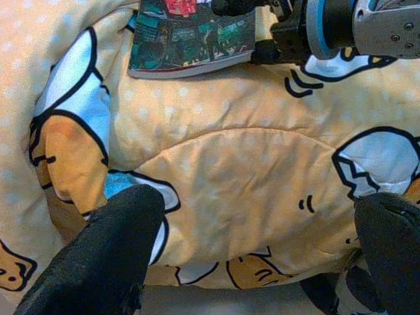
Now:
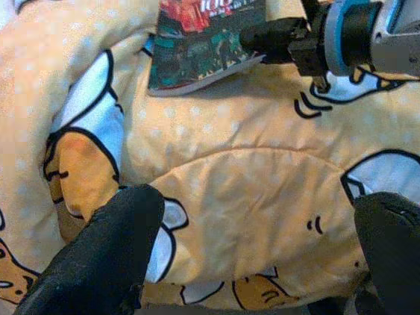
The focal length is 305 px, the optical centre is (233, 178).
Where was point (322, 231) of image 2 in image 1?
[314, 210]
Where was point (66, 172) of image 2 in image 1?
[53, 157]
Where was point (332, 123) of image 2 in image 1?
[323, 101]
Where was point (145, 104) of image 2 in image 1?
[132, 85]
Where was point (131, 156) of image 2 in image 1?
[119, 138]
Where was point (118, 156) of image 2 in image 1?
[106, 139]
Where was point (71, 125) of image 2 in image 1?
[56, 107]
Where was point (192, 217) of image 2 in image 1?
[183, 199]
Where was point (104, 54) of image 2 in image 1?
[87, 32]
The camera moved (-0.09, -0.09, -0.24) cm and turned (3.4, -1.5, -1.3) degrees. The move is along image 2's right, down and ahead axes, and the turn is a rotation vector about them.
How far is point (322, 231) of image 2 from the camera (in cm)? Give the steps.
In image 1: (314, 210)
Lens distortion: small
Without the rotation = (314, 210) rotated by (-3.4, 1.5, 1.3) degrees = (322, 231)
Parallax in x = 322 − 322 = 0 px, too small to triangulate
Depth ≈ 36.9 cm
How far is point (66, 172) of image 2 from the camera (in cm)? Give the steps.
In image 1: (53, 157)
Lens distortion: small
Without the rotation = (53, 157) rotated by (-3.4, 1.5, 1.3) degrees = (64, 171)
Parallax in x = 64 − 66 = -2 px, too small to triangulate
Depth ≈ 30.8 cm
